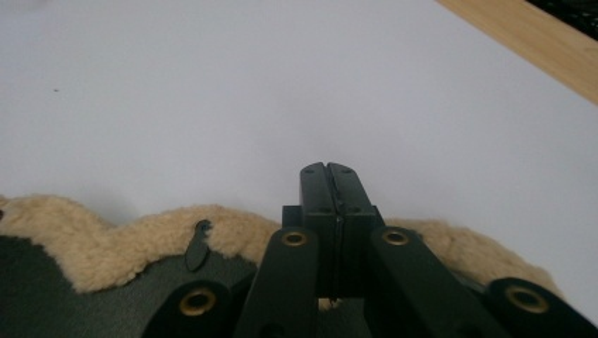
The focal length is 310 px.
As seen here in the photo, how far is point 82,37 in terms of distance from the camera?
216mm

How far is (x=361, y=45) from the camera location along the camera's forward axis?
0.219 metres

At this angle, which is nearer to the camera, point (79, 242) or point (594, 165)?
point (79, 242)

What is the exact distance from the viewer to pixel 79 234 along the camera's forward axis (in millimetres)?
126

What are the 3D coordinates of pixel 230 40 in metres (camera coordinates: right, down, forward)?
(-0.048, -0.092, 0.218)

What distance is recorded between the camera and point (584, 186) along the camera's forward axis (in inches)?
6.78

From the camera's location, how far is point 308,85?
0.199 m

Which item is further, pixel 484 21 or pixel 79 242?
pixel 484 21

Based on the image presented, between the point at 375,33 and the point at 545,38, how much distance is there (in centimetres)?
13.0

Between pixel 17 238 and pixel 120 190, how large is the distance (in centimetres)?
4.5

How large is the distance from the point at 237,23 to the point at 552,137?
0.733 feet

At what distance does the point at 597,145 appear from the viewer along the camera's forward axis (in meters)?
0.186

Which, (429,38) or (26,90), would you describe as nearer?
(26,90)

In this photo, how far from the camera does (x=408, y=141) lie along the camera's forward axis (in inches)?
7.15

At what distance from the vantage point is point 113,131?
17.9 centimetres

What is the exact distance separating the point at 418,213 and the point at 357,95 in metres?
0.083

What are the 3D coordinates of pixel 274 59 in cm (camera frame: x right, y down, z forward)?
(-1.6, -7.5, 20.9)

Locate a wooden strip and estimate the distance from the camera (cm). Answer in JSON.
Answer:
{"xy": [536, 42], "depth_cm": 22.9}
